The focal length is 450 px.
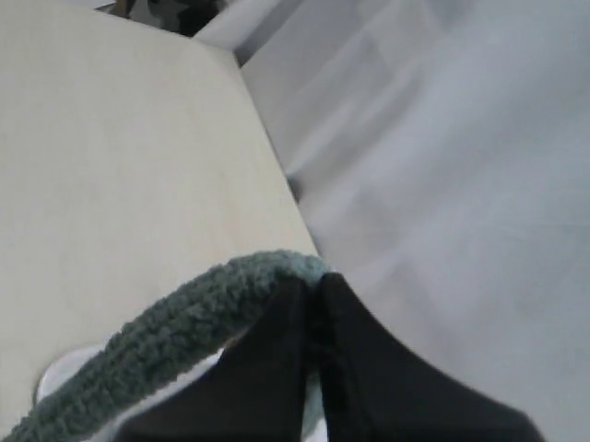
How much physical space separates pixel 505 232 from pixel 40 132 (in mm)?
486

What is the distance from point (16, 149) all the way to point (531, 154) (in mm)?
500

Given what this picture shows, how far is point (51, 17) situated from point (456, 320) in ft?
1.93

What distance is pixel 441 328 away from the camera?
53.0 centimetres

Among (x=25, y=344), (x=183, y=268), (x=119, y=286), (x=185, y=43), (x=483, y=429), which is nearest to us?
(x=483, y=429)

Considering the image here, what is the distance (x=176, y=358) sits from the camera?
0.378 feet

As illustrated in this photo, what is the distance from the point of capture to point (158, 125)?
56.9 centimetres

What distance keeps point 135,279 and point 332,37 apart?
404 millimetres

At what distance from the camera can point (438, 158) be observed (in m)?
0.52

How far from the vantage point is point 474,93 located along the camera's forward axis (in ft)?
1.62

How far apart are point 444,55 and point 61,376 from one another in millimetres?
489

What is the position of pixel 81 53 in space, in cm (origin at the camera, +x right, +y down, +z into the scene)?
(-25.3, -17.8, 54.6)

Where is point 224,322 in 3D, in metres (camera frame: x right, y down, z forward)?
(-0.018, 0.030, 0.115)

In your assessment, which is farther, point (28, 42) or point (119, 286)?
point (28, 42)

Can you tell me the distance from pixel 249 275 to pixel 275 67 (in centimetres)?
62.3

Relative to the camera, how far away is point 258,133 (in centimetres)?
70.3

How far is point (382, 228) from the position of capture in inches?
22.76

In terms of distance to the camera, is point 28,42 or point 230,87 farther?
point 230,87

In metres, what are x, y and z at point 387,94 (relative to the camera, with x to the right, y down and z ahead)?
(0.116, -0.135, 0.565)

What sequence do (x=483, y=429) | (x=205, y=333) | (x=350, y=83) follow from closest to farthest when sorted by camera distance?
(x=483, y=429)
(x=205, y=333)
(x=350, y=83)

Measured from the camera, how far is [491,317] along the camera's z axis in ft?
1.61

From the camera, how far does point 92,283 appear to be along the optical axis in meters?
0.41

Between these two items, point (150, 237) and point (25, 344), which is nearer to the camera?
point (25, 344)
